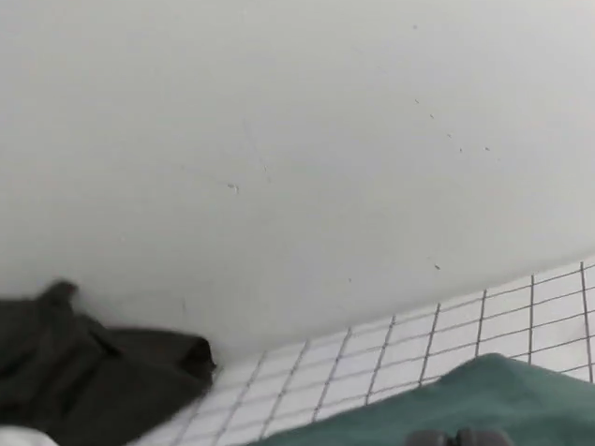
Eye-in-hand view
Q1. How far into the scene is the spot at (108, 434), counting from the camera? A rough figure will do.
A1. Approximately 82 cm.

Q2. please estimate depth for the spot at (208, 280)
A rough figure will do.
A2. About 89 cm from the camera.

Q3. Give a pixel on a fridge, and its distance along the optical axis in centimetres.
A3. This image doesn't seem to have a fridge in it.

